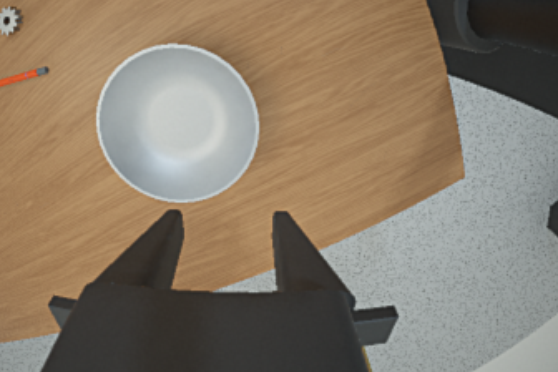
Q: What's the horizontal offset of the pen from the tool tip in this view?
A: 25cm to the left
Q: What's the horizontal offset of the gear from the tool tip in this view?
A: 24cm to the left
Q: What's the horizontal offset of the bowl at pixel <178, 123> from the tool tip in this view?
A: 6cm to the left
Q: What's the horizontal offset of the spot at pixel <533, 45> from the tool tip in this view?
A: 25cm to the right
